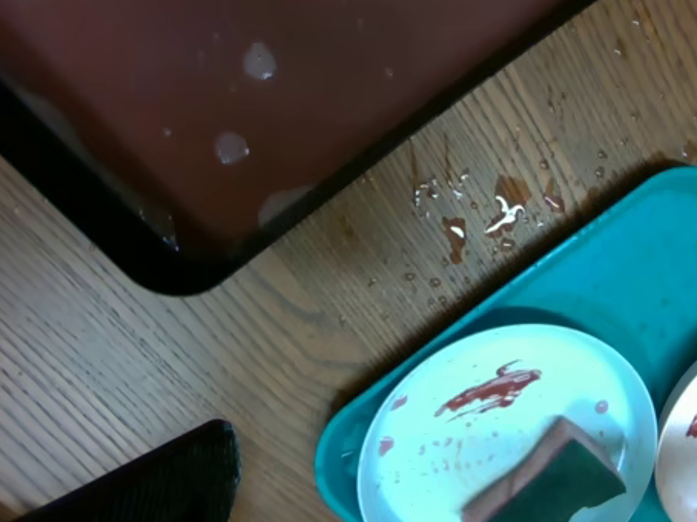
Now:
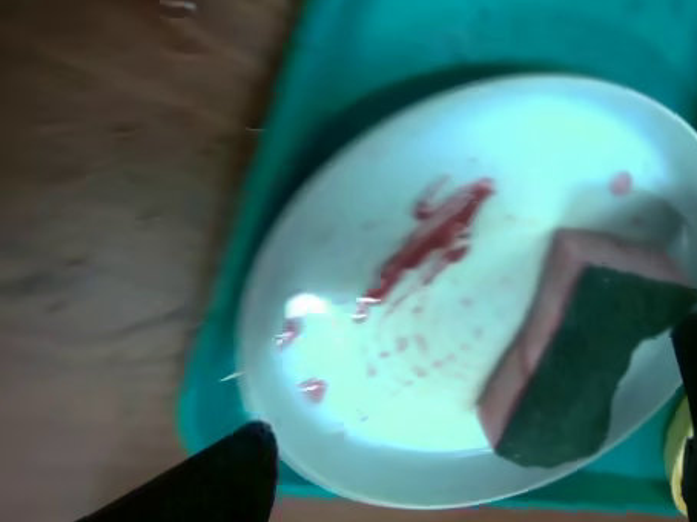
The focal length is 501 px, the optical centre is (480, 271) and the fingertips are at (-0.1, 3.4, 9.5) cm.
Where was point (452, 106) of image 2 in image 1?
[542, 331]
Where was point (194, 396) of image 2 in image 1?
[336, 423]
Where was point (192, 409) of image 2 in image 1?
[331, 431]
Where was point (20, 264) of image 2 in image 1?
[317, 305]
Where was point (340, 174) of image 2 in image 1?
[478, 337]
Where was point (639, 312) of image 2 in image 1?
[591, 482]
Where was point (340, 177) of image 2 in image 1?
[477, 339]
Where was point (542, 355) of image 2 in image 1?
[525, 486]
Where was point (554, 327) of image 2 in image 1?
[540, 470]
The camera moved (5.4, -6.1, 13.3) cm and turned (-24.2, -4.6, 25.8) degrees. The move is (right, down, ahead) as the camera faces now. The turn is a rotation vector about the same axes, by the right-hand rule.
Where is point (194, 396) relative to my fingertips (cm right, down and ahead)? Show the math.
Same point in image 1: (336, 423)
Lens distortion: small
With the camera's turn undone = (336, 423) rotated by (24.2, 4.6, -25.8) degrees = (414, 248)
Parallax in x = 414 − 194 = 220 px
Pixels from centre = 414 − 480 = -66 px
Depth = (focal length × move right − pixels from centre × move ahead) / parallax = (501 × 5.4 − (-66) × 13.3) / 220 = (2705.4 − (-877.8)) / 220 = 3583.2 / 220 = 16.3 cm
Right of the camera = (x − centre x) × depth / focal length = (194 − 480) × 16.3 / 501 = -9.3 cm
Down from the camera = (y − centre y) × depth / focal length = (396 − 271) × 16.3 / 501 = 4.1 cm
From the fingertips = (right, down, depth) − fingertips = (-9.3, 4.1, 16.3) − (-0.1, 3.4, 9.5) = (-9.2, 0.7, 6.8) cm
Between the fingers? no
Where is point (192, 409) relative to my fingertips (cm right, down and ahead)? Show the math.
Same point in image 1: (331, 431)
Lens distortion: small
With the camera's turn undone = (331, 431) rotated by (24.2, 4.6, -25.8) degrees = (413, 256)
Parallax in x = 413 − 192 = 221 px
Pixels from centre = 413 − 480 = -67 px
Depth = (focal length × move right − pixels from centre × move ahead) / parallax = (501 × 5.4 − (-67) × 13.3) / 221 = (2705.4 − (-891.1)) / 221 = 3596.5 / 221 = 16.3 cm
Right of the camera = (x − centre x) × depth / focal length = (192 − 480) × 16.3 / 501 = -9.4 cm
Down from the camera = (y − centre y) × depth / focal length = (409 − 271) × 16.3 / 501 = 4.5 cm
From the fingertips = (right, down, depth) − fingertips = (-9.4, 4.5, 16.3) − (-0.1, 3.4, 9.5) = (-9.3, 1.1, 6.8) cm
Between the fingers? no
